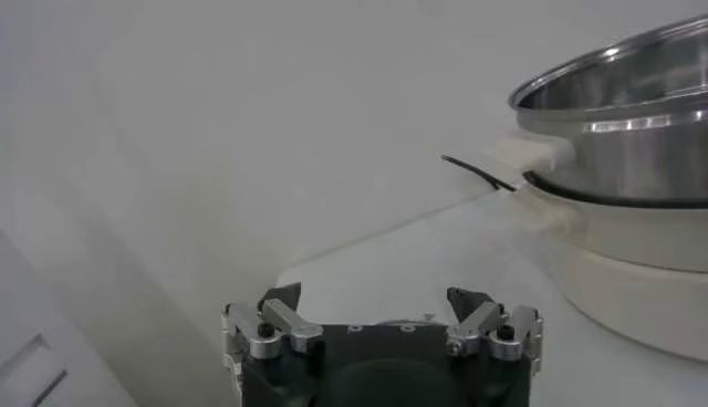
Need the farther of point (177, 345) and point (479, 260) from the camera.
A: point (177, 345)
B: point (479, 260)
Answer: A
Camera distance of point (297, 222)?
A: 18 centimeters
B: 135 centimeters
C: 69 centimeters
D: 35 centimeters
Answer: C
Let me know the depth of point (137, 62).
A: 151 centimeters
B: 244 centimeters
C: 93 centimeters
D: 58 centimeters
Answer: D
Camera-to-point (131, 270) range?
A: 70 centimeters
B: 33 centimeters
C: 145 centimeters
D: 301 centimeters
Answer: A
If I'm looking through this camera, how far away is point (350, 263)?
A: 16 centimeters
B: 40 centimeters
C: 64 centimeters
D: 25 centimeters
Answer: C
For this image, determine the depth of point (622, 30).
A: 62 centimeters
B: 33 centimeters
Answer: A
